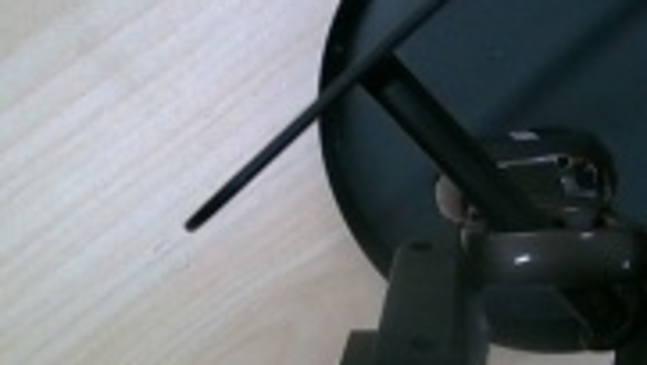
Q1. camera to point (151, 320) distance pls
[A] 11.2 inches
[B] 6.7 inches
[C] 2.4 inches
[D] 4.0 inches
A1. A

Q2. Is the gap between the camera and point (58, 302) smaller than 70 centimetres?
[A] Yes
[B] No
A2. A

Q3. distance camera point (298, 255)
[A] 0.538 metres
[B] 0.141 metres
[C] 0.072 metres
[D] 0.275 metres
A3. D

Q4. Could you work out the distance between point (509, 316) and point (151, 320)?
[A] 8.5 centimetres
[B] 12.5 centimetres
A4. B

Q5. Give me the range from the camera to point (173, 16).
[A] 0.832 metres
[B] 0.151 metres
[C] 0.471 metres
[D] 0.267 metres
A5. D

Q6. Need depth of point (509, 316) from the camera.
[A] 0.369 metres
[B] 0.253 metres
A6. B

